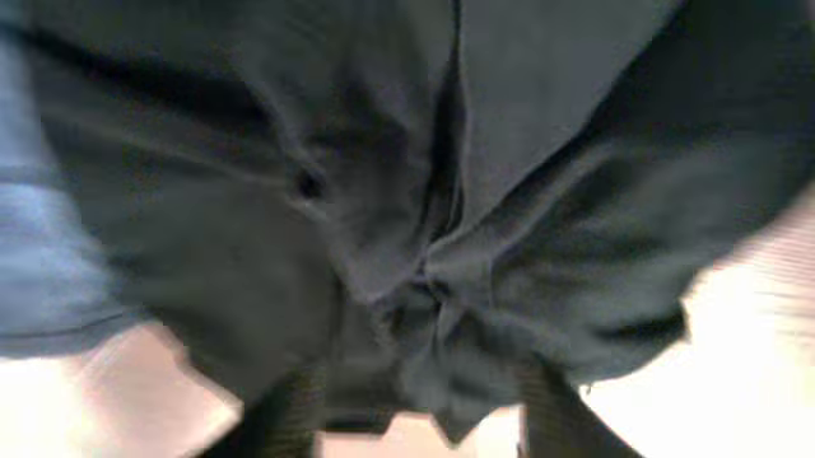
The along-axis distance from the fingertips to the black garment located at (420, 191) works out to sixty millimetres.
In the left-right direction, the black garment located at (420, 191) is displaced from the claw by five millimetres to the right.
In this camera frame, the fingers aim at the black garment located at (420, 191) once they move up.
